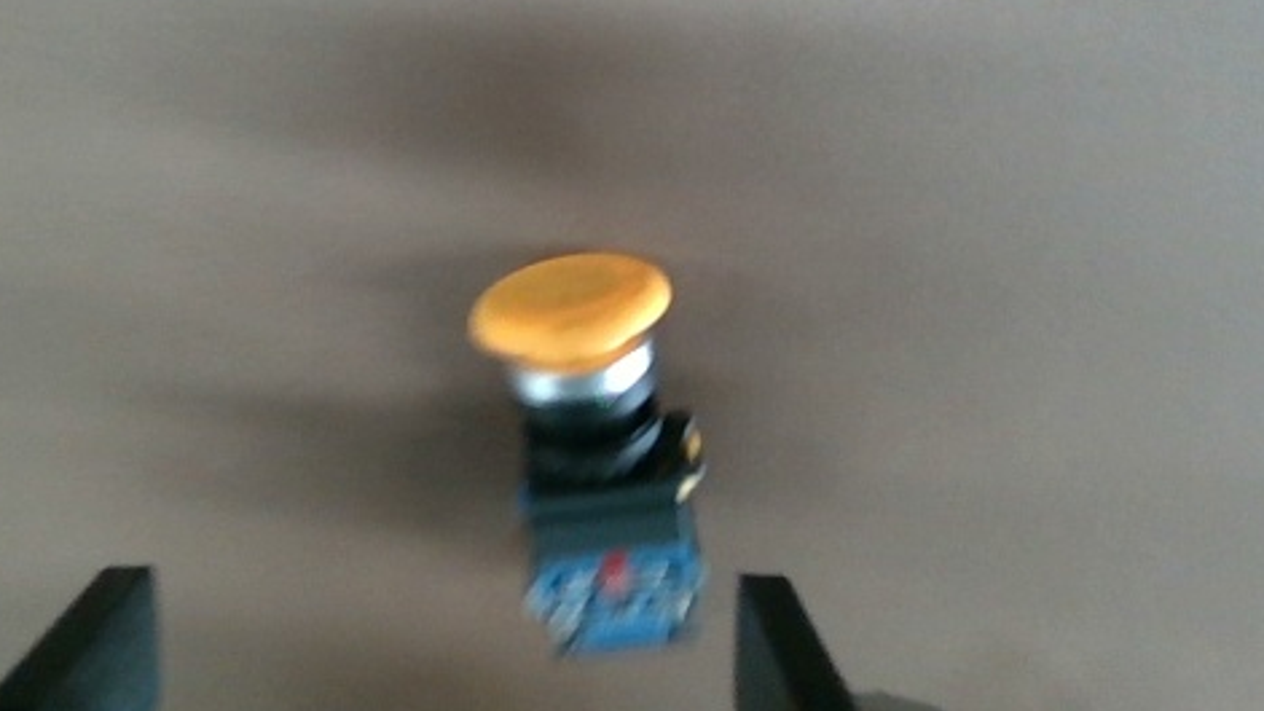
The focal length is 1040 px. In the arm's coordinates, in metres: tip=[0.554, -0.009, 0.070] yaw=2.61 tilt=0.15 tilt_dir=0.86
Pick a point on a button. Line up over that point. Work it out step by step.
Button: at (586, 438)
Where the gripper would land: (481, 409)
Error right in the picture ~ 0.023 m
Error up in the picture ~ 0.005 m, ignoring height (the point only appears below the landing spot because of the viewpoint)
Picture right, in the arm's axes = (cos(yaw), sin(yaw)) = (cos(2.61), sin(2.61)) = (-0.862, 0.507)
Picture up, in the arm's axes = (-sin(yaw), cos(yaw)) = (-0.507, -0.862)
Move = error right * picture right + error up * picture up = 0.023 * (-0.862, 0.507) + 0.005 * (-0.507, -0.862) = (-0.022, 0.007) m
New position = tip + move = (0.554, -0.009) + (-0.022, 0.007) = (0.532, -0.002) m
Length of the move = sqrt((-0.022)**2 + 0.007**2) = 0.023 m
Already lined up (within 0.02 m)? 0.023 >= 0.02, so no
